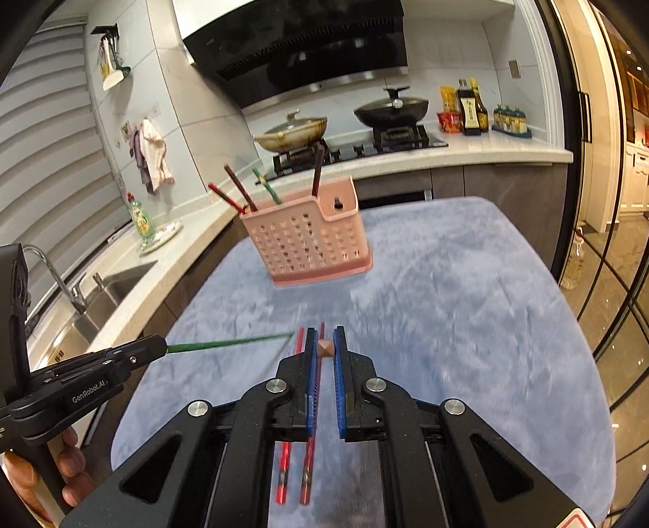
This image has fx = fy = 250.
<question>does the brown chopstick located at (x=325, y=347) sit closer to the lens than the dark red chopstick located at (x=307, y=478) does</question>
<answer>yes</answer>
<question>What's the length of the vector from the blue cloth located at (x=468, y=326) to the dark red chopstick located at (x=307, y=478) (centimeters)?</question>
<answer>24.3</answer>
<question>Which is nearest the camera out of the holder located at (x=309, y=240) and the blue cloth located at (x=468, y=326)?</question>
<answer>blue cloth</answer>
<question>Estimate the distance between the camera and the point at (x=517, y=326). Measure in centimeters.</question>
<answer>23.3</answer>
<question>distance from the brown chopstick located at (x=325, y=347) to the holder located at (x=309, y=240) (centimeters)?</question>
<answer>28.6</answer>
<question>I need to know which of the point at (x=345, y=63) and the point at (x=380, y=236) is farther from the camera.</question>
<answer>point at (x=345, y=63)</answer>
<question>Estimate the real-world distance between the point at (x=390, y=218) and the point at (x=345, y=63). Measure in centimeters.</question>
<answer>92.1</answer>
